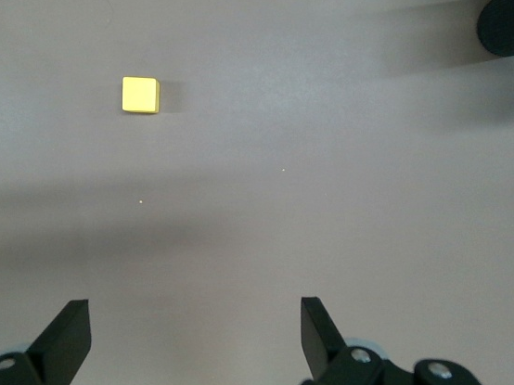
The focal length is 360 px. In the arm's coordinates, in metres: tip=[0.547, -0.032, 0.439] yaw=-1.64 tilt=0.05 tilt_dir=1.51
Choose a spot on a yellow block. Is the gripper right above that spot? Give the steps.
Yellow block: pixel (139, 91)
Where the gripper would land: (224, 178)
Offset right in the picture ~ -0.124 m
Offset up in the picture ~ 0.141 m
Picture right, in the arm's axes = (cos(yaw), sin(yaw)) = (cos(-1.64), sin(-1.64)) = (-0.069, -0.998)
Picture up, in the arm's axes = (-sin(yaw), cos(yaw)) = (0.998, -0.069)
Move = offset right * picture right + offset up * picture up = -0.124 * (-0.069, -0.998) + 0.141 * (0.998, -0.069) = (0.149, 0.114) m
New position = tip + move = (0.547, -0.032) + (0.149, 0.114) = (0.696, 0.082) m
Distance to move = sqrt(0.149**2 + 0.114**2) = 0.188 m
Lined up (within 0.02 m)? 0.188 >= 0.02, so no
